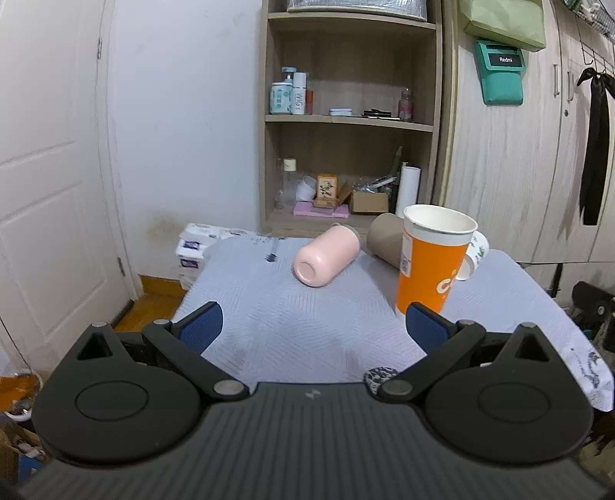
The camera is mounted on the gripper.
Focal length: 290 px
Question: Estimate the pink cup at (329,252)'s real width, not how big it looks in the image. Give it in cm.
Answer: 5.8

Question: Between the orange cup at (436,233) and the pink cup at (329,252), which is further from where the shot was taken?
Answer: pink cup

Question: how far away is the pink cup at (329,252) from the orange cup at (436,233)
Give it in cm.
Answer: 16.0

